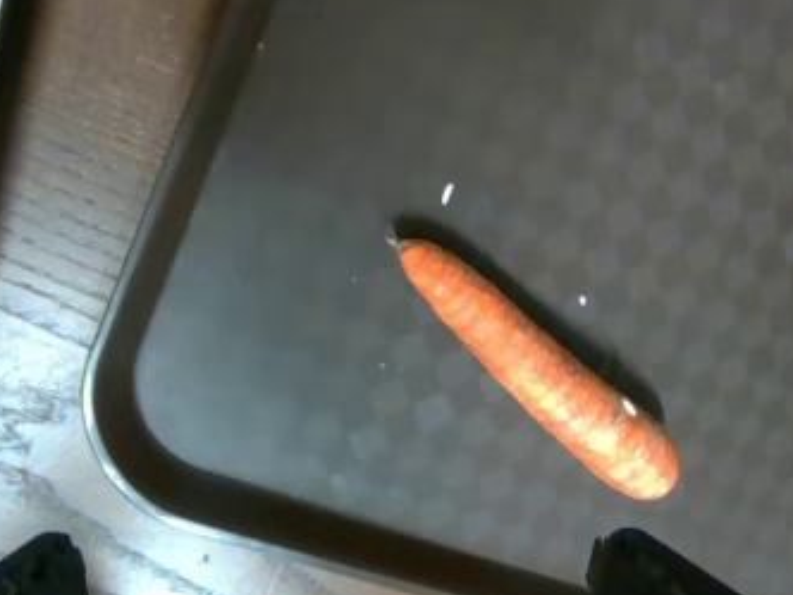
Operator: To reach the small orange carrot, which way would the black tray at 734,91 need to slide across the image, right or left?
Robot: Left
Operator: Considering the gripper fingers open to 0.9 cm, is the small orange carrot too wide to fit between them? (Y/N)
Robot: Y
Operator: Image-space vertical direction needed to move the small orange carrot onto the black tray at 734,91: up or down?
Robot: Up
